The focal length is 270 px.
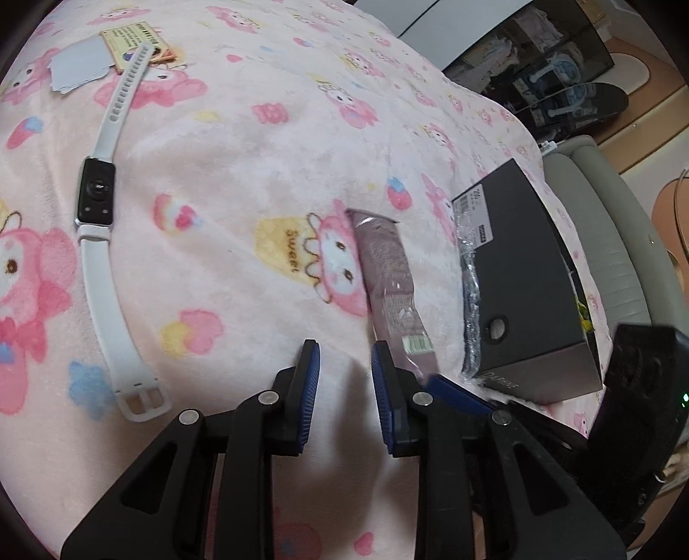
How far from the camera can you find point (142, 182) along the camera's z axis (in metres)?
0.10

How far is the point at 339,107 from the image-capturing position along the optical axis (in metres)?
0.22

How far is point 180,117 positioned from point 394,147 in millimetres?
208

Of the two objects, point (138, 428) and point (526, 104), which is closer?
point (138, 428)

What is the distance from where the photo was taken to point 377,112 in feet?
0.89

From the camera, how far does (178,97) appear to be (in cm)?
12.0

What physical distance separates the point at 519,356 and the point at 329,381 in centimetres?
14.7

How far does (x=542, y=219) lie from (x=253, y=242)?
24.2 centimetres

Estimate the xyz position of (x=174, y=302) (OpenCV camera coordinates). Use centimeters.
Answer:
(-7.1, 0.9, 9.5)

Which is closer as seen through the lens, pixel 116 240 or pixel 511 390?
pixel 116 240

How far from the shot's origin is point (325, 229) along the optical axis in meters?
0.16

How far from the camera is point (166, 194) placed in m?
0.11

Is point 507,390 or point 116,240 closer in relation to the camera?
point 116,240

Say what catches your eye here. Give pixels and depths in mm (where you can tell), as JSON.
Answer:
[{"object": "pale paper scrap", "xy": [81, 65]}, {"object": "tube", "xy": [388, 276], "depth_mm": 159}, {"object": "grey chair", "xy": [612, 224]}, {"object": "white smartwatch", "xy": [97, 194]}, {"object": "black box", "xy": [526, 276], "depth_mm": 186}]

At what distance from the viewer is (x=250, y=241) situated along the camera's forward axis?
12.7 cm

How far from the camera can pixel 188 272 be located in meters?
0.10

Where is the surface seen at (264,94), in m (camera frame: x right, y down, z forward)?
(-0.063, -0.152, 0.169)

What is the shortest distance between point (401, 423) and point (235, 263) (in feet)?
0.32
